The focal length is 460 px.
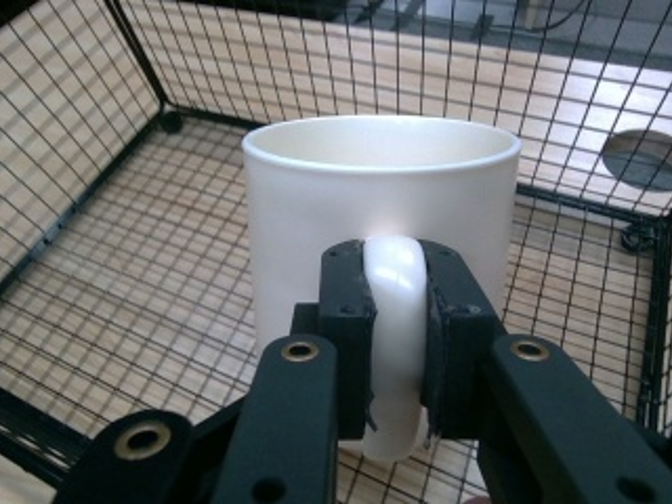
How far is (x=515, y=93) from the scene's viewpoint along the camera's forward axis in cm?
29.1

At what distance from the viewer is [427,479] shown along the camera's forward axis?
6.96 inches

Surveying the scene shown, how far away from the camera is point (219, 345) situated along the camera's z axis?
8.74 inches

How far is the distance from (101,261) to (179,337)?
75 millimetres

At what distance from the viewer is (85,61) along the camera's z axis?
391 millimetres

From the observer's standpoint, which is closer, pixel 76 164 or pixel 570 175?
pixel 570 175

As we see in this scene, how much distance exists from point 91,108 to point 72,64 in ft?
0.25

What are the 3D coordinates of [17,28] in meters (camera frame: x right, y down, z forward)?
(-0.306, -0.216, 0.446)

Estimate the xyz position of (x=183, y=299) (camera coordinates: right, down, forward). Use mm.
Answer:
(-79, 25, 240)

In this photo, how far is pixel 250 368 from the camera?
0.21 metres

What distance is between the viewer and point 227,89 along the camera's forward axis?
0.34 meters

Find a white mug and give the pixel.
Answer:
[379,206]

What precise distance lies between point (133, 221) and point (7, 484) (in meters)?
0.14

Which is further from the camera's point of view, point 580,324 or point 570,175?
point 570,175

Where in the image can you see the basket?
[32, 179]

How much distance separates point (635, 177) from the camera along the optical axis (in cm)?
24.2

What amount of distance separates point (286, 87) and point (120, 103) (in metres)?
0.13

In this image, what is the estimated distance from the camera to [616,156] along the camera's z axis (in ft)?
0.82

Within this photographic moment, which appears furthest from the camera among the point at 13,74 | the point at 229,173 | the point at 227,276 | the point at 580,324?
the point at 13,74
